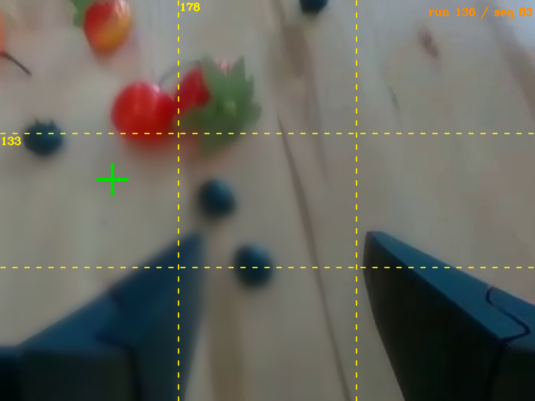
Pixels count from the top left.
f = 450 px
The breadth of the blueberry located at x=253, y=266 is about 1.5cm.
